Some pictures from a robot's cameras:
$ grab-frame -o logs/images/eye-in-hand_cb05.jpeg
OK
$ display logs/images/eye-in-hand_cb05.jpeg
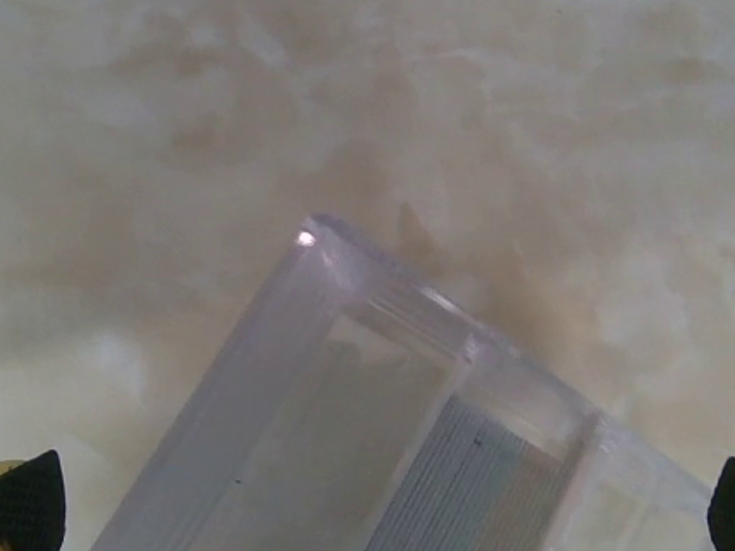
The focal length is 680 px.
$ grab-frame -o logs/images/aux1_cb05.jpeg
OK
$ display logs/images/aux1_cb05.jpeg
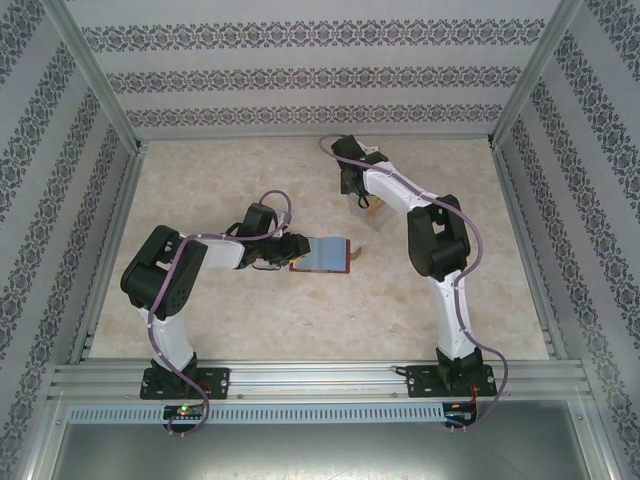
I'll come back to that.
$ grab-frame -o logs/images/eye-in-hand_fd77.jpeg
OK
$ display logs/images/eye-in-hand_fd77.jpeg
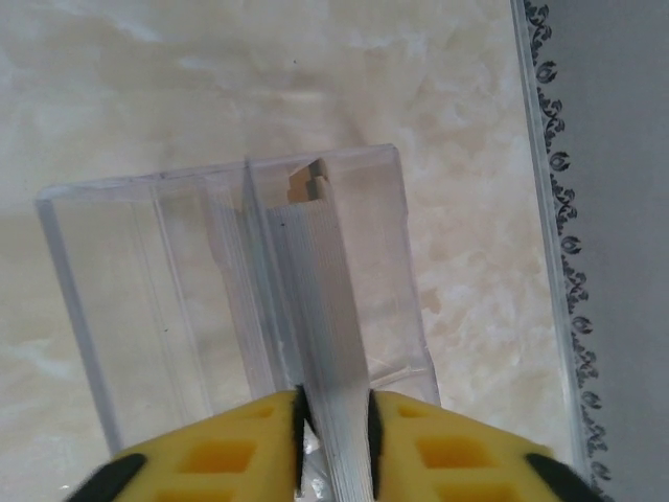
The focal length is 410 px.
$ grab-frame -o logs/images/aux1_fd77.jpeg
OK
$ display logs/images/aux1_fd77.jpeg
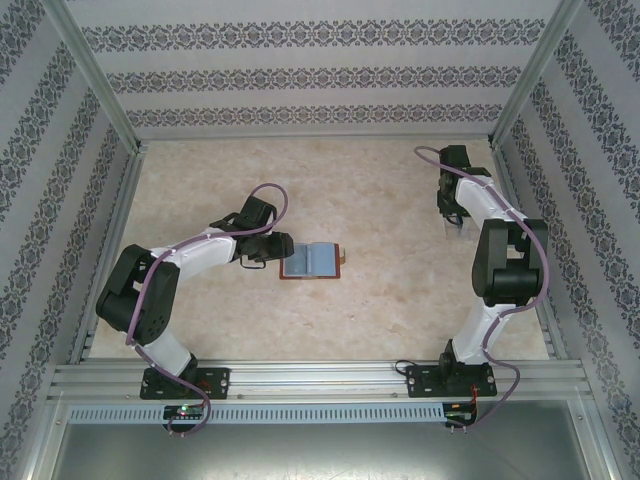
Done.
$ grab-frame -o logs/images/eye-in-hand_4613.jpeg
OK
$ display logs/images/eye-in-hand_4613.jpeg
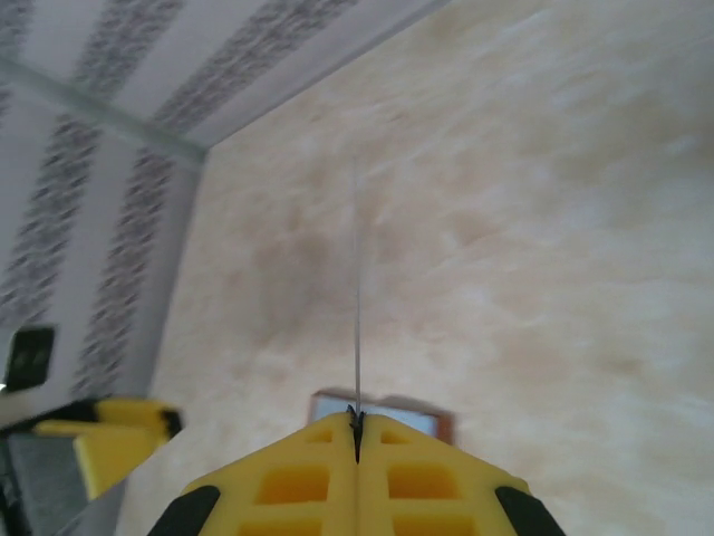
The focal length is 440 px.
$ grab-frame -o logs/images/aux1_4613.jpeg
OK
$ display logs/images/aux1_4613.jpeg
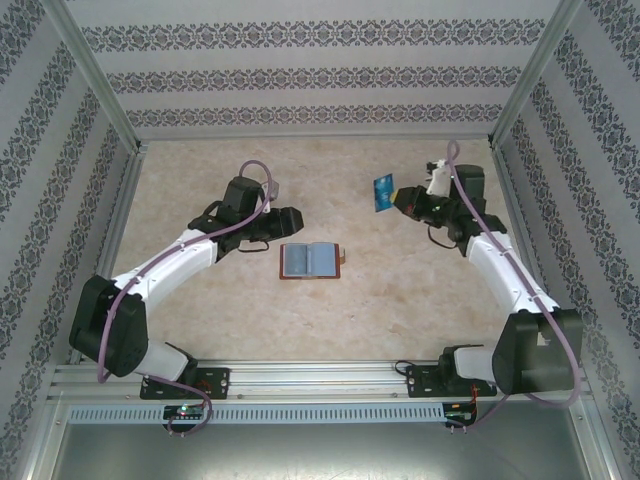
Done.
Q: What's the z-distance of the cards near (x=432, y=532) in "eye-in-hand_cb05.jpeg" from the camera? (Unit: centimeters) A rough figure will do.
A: 16
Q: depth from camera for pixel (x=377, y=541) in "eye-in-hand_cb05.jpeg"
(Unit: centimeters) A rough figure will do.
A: 16
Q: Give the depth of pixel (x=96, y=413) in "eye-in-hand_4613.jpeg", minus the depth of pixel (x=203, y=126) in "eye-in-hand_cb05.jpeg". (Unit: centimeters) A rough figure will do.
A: 14
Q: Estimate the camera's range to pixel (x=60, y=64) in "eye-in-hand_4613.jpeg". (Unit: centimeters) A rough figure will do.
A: 68
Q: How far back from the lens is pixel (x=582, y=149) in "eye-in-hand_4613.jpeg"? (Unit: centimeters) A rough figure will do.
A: 29
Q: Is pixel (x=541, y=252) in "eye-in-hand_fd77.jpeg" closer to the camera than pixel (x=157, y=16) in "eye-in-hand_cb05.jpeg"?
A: No.
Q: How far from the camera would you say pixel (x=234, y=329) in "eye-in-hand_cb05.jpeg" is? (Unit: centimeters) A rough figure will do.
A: 16
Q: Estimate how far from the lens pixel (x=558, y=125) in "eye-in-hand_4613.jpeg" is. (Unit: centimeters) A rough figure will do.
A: 31
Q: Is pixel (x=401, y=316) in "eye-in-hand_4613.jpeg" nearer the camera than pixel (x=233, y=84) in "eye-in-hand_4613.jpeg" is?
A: Yes.
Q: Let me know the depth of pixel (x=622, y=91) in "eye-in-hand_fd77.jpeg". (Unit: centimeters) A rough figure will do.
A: 23
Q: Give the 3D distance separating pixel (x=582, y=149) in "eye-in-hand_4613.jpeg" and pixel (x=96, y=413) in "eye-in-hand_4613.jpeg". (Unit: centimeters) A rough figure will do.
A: 38
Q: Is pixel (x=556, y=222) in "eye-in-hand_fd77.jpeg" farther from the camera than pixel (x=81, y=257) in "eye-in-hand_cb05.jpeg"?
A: Yes.
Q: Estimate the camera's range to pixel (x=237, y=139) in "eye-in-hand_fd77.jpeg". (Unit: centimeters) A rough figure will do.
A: 16
